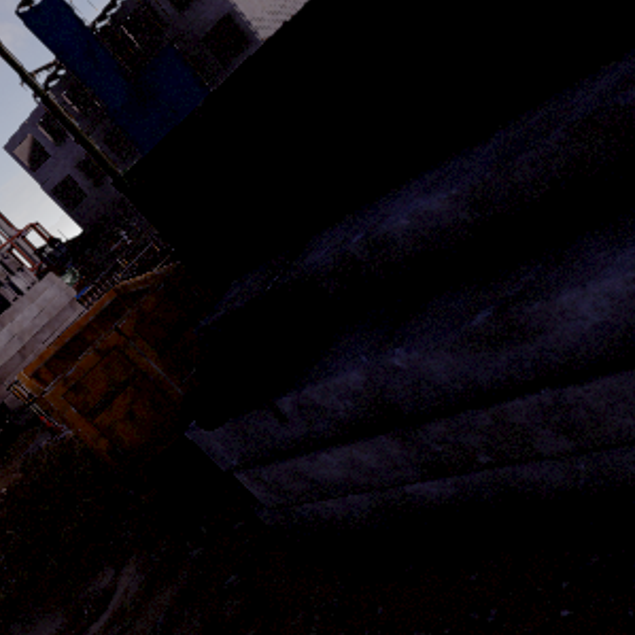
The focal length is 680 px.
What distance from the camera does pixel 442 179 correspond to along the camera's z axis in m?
3.46

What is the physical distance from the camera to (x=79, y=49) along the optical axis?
147 ft

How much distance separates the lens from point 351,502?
4.04 m

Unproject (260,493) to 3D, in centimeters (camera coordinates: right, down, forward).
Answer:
(-37, 115, 439)

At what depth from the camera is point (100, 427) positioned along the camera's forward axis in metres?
6.33

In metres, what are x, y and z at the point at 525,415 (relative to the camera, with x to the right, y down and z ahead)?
(0.92, 0.44, 2.98)

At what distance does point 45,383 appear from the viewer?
942cm

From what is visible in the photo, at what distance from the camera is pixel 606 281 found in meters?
2.46

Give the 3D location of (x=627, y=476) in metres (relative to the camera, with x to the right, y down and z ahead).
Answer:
(1.37, 0.71, 2.96)

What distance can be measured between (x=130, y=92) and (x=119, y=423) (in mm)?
43325

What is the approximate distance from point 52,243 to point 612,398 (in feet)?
197

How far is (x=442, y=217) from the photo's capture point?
3.30 metres

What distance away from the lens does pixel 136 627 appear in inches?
216

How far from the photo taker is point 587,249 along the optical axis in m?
2.73
